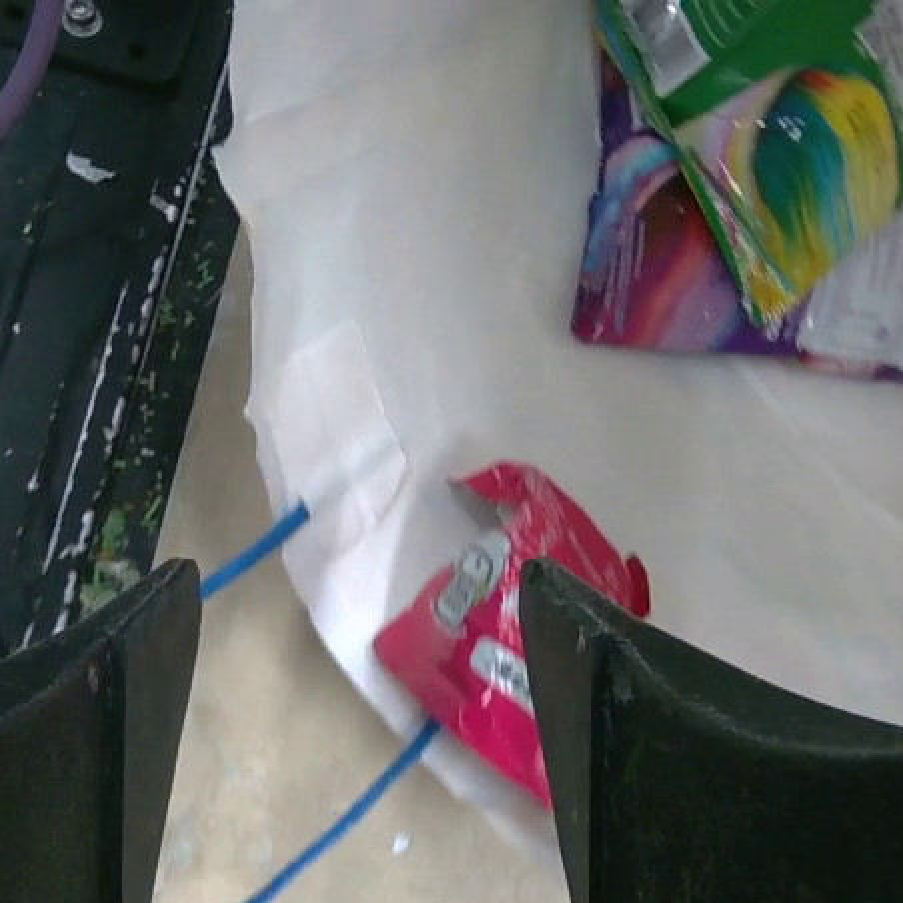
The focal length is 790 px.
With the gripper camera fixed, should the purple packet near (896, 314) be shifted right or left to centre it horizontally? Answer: Left
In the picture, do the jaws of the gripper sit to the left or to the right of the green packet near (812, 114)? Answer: Left
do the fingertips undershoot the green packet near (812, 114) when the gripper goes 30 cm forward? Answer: No
